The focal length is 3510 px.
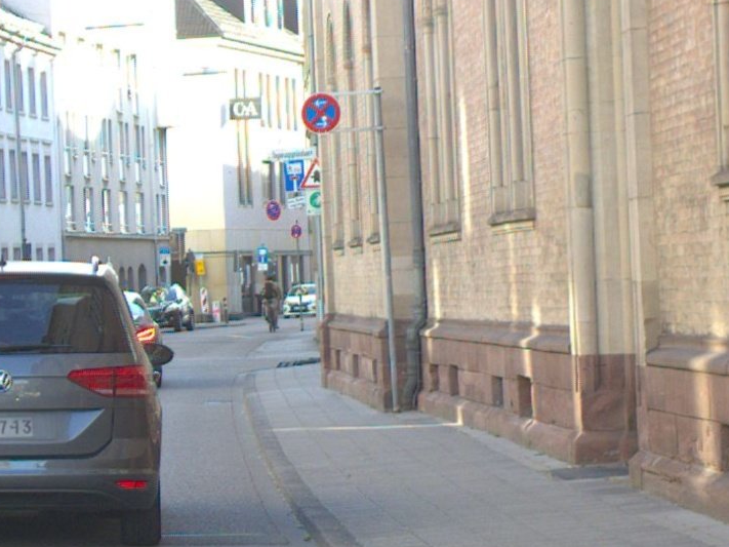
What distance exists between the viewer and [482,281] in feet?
109

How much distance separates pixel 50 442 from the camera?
18.5 m

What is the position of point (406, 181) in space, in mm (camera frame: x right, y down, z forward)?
(457, -990, 38145)

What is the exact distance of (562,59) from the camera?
1044 inches

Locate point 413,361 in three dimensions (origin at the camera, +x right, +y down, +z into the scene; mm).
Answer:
(498, 885, 35531)

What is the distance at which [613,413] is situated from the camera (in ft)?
78.1

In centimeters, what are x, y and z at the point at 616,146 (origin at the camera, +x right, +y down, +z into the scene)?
(169, -84, 2377)

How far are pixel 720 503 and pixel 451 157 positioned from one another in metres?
16.5

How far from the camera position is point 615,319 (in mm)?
23787

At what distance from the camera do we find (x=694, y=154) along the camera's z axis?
20.6 meters

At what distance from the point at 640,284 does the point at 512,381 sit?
638 cm

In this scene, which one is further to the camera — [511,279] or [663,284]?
[511,279]

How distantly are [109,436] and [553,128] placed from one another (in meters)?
9.89

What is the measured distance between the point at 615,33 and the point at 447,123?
457 inches

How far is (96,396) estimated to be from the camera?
60.9ft

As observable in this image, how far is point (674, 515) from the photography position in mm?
19289

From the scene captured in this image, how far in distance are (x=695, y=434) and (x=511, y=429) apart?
370 inches

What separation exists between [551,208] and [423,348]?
25.2 ft

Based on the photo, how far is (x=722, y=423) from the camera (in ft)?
63.9
